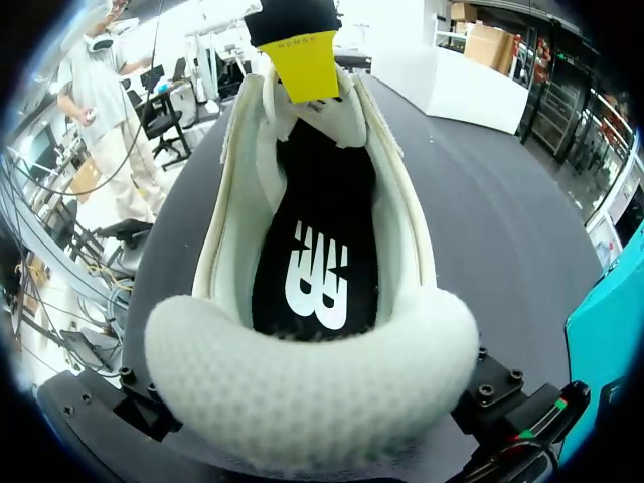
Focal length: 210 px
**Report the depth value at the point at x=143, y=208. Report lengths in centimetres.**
About 94.3 centimetres from the camera.

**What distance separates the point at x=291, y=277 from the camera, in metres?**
0.099 metres.

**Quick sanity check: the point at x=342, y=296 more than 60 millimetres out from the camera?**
Yes.

